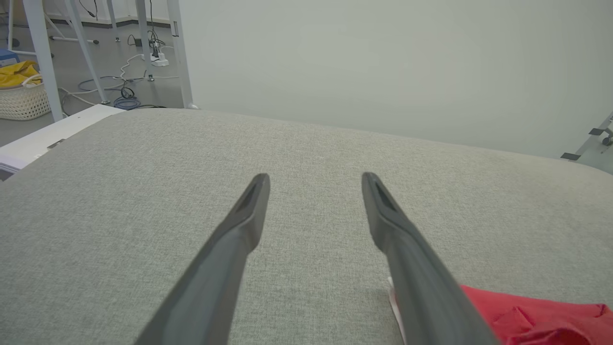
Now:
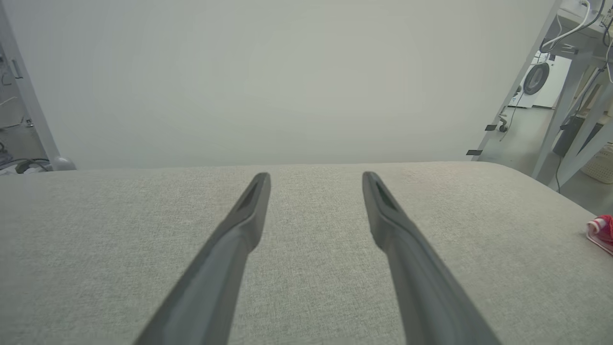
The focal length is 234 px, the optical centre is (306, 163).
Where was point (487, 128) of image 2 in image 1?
[592, 132]
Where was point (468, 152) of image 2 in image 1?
[563, 155]
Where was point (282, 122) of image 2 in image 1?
[376, 97]
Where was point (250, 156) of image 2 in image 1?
[339, 125]
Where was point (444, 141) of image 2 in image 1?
[539, 138]
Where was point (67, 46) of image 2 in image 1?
[215, 12]
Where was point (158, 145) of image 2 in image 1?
[266, 104]
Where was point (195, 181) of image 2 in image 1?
[316, 132]
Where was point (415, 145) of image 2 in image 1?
[506, 138]
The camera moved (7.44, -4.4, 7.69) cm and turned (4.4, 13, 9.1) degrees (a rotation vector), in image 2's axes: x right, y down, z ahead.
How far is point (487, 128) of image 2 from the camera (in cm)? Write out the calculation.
Match in image 1: (592, 132)
Lens distortion: too large to triangulate
Depth ≈ 74.9 cm
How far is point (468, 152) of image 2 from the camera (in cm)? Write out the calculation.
Match in image 1: (563, 155)
Lens distortion: too large to triangulate
Depth ≈ 79.0 cm
